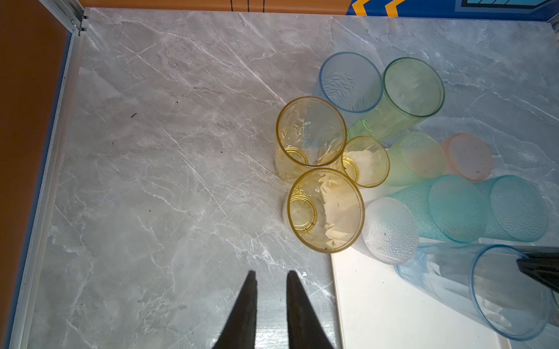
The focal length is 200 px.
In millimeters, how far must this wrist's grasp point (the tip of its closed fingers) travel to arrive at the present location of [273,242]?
242

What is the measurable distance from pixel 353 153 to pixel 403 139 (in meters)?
0.074

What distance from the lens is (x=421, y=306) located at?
0.321m

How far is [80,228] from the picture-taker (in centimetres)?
31.1

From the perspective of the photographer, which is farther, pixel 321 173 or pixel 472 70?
pixel 472 70

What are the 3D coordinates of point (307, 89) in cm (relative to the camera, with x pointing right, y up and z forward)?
(7.2, 15.6, 40.2)

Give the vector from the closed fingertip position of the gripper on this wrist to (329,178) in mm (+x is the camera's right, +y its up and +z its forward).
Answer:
(69, 43, 140)

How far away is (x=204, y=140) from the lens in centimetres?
35.9

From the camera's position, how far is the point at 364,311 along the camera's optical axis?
312mm

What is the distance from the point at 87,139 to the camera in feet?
1.127

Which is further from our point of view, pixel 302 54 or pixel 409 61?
pixel 302 54

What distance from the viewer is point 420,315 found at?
317mm

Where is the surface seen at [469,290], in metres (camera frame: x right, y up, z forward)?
(0.206, -0.117, 0.205)

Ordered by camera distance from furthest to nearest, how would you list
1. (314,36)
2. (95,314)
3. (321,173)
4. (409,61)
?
1. (314,36)
2. (95,314)
3. (409,61)
4. (321,173)

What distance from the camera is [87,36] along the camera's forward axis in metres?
0.390

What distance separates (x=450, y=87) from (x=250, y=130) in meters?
0.451

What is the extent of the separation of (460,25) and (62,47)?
0.906 meters

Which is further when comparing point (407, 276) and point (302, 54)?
point (302, 54)

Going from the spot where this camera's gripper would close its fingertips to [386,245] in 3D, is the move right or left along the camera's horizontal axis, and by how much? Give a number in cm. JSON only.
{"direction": "right", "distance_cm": 14.1}

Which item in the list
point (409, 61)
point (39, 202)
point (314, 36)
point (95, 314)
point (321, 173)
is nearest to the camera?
point (321, 173)

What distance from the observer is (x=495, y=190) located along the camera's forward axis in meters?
0.252

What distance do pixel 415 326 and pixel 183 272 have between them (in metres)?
0.379

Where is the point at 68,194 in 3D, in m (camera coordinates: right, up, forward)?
(-0.334, -0.036, 0.321)

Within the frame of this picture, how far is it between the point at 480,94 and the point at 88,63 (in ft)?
2.688

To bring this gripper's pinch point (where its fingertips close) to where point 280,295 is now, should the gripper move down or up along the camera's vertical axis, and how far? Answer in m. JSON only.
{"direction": "down", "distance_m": 0.134}

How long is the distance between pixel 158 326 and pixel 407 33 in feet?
2.394

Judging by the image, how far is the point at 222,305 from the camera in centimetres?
30.1
